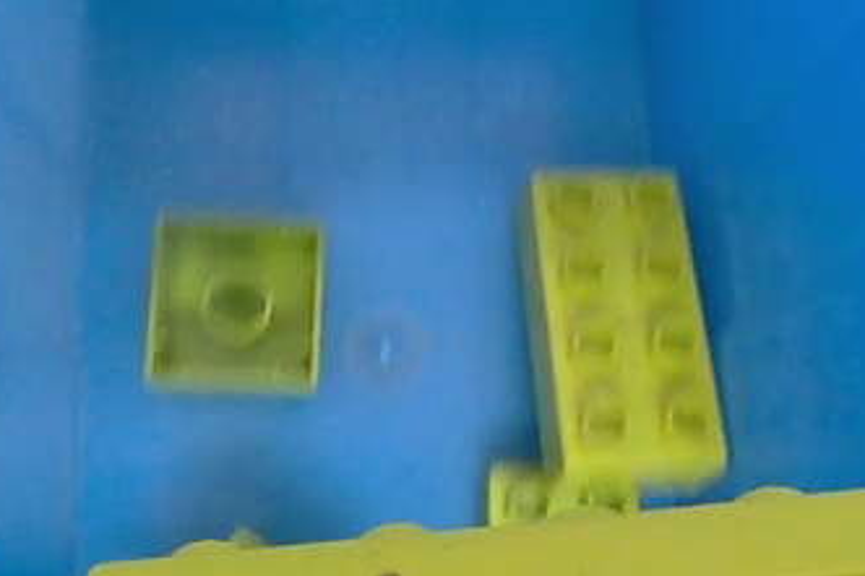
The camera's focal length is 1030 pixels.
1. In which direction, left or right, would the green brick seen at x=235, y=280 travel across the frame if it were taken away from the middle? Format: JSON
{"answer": "left"}
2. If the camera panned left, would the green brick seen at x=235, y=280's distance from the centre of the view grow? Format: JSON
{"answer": "no"}
